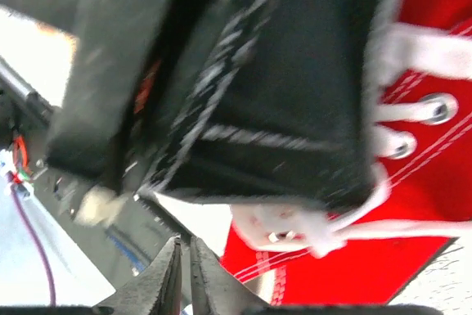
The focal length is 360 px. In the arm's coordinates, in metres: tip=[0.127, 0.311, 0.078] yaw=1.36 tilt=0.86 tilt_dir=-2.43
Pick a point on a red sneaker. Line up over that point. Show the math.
Red sneaker: pixel (455, 172)
Spot straight below the gripper: (274, 196)
Offset right in the image: about 0.079 m
Offset up in the image: about 0.040 m
Image right, in the arm's axes = (cos(yaw), sin(yaw)) = (cos(1.36), sin(1.36)) = (0.209, 0.978)
Image up, in the arm's axes = (-sin(yaw), cos(yaw)) = (-0.978, 0.209)
Move = offset right * image right + offset up * image up = 0.079 * (0.209, 0.978) + 0.040 * (-0.978, 0.209) = (-0.023, 0.086) m
Goal = tip + move = (0.127, 0.311) + (-0.023, 0.086) = (0.104, 0.397) m
Distance to move = sqrt((-0.023)^2 + 0.086^2) = 0.089 m
Already lined up (within 0.02 m)? 0.089 >= 0.02, so no
